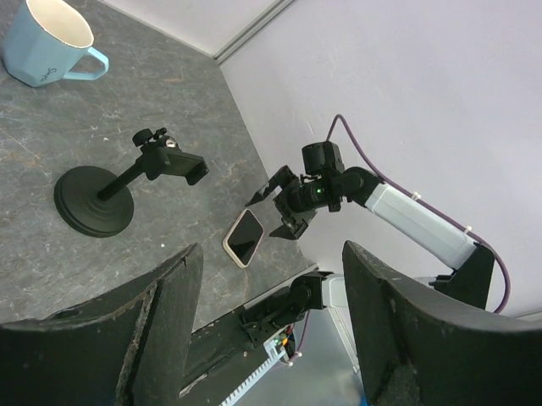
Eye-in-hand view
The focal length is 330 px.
The range from the camera to point (x=109, y=284) is 17.8 in.
Looking through the camera, point (x=400, y=30) is about 32.6 in away.
Looking at point (x=493, y=227) and point (x=461, y=288), the one further back is point (x=493, y=227).
Of point (x=528, y=229) and point (x=333, y=167), the one farther from the camera is point (x=528, y=229).
